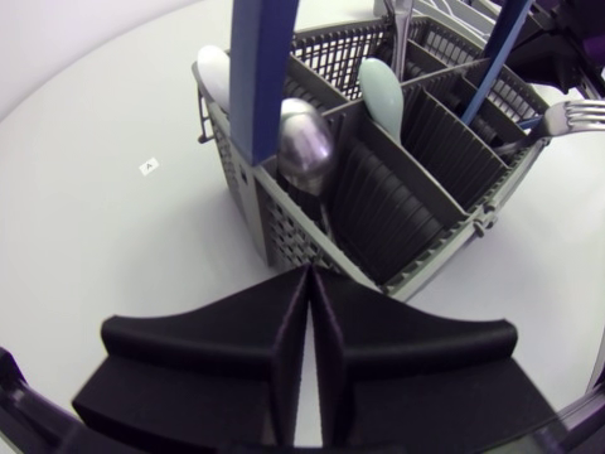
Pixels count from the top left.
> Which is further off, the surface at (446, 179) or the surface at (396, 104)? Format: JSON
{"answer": "surface at (446, 179)"}
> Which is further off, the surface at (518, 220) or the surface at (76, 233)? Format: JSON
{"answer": "surface at (518, 220)"}
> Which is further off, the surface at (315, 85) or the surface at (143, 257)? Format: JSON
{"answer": "surface at (143, 257)"}
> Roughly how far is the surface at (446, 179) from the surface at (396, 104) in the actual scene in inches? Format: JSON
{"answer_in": 2.8}
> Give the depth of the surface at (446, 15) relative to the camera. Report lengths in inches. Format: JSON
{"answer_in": 14.3}
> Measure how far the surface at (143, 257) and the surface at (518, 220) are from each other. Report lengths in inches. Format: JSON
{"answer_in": 14.0}
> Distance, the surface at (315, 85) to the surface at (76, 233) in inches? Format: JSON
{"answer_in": 9.4}
